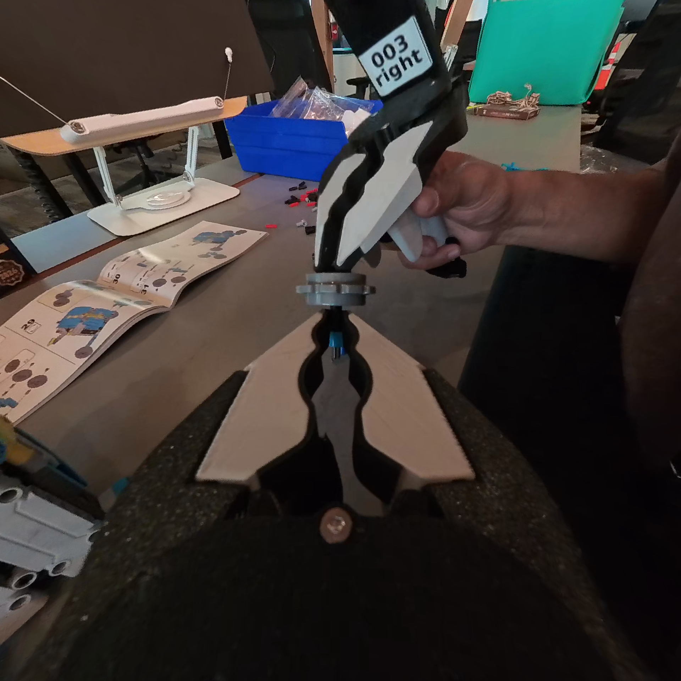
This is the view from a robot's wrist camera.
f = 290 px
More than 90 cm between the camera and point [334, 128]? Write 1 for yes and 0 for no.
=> 0
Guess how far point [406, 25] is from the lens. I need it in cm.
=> 16.7 cm
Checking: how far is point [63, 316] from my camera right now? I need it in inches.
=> 11.1 in
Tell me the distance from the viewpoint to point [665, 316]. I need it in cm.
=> 18.4 cm
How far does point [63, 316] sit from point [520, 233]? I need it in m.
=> 0.440 m
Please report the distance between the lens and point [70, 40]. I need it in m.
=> 0.323 m
